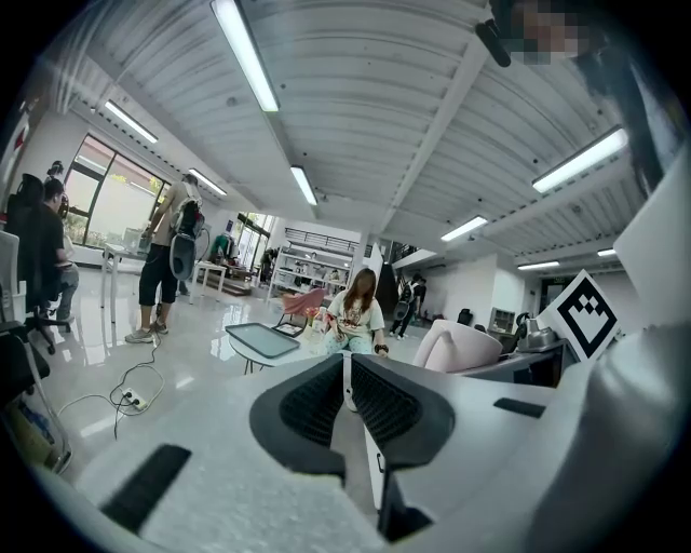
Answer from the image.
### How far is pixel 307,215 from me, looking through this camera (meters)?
4.593 m

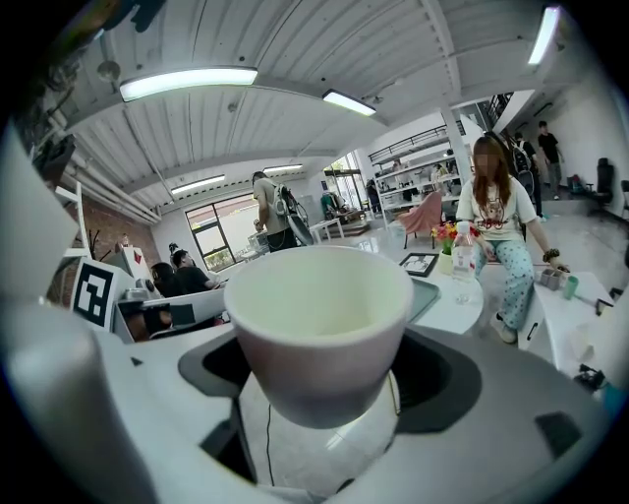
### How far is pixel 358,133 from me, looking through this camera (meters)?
3.347 m

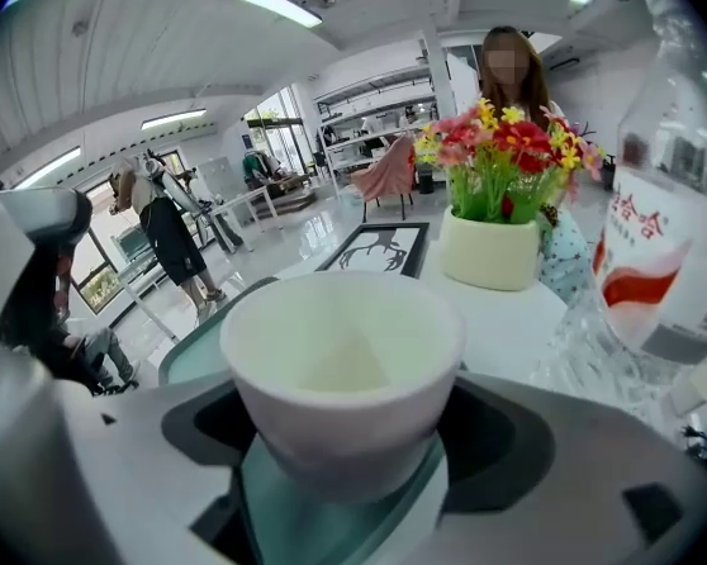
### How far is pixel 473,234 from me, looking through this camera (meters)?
0.181 m

